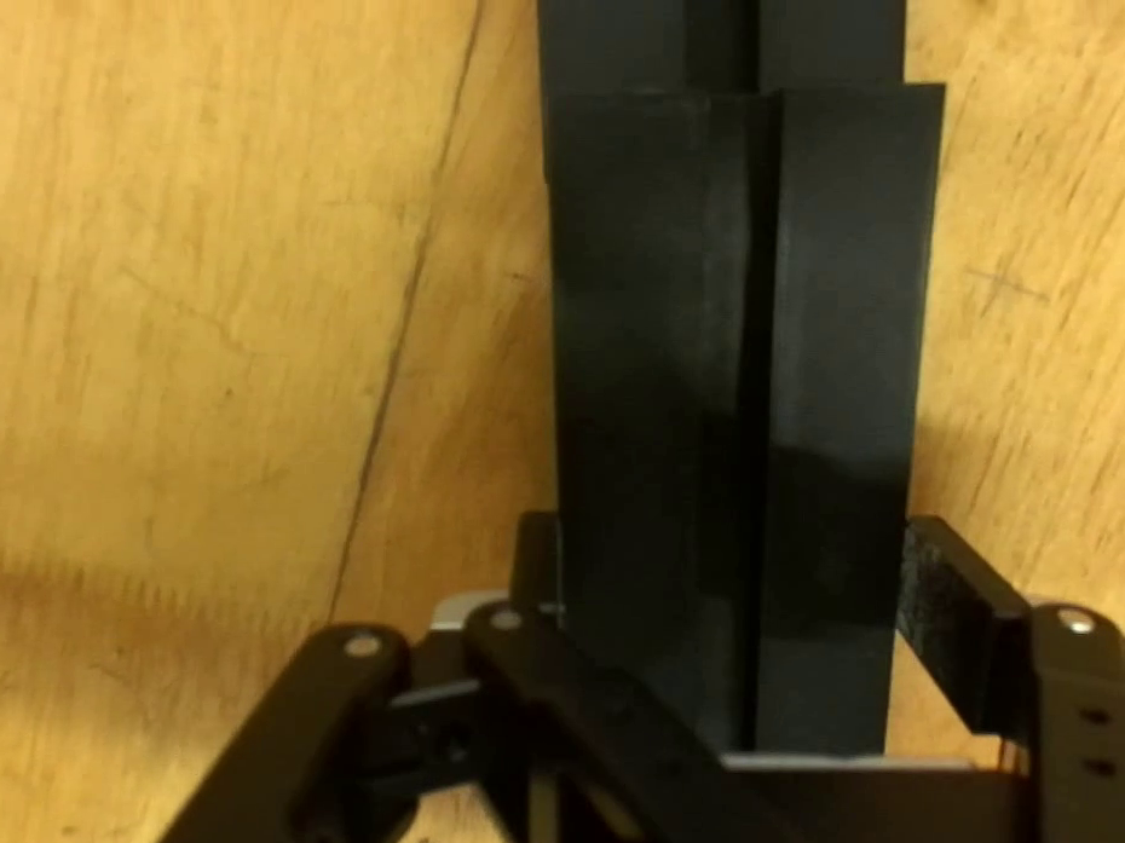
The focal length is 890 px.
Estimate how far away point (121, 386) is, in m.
0.176
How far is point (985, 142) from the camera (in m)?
0.172
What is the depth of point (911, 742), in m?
0.196
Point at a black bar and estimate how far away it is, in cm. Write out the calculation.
Position in the image: (859, 131)
Endpoints: (771, 412), (913, 421)
Size in pixels = √((913 - 771)² + (421 - 412)²) = 142 px
Actual size ≈ 2.5 cm
Distance = focal length × actual size / size in pixels = 890 × 2.5 / 142 = 15.7 cm
